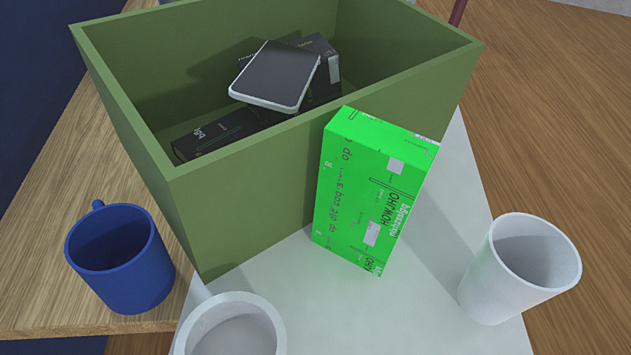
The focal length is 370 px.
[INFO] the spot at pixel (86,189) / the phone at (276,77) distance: 28 cm.
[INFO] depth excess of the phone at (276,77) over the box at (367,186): 8 cm.
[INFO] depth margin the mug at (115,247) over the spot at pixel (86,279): 7 cm.
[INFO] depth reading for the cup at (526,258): 37 cm.
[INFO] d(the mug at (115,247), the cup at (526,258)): 42 cm.
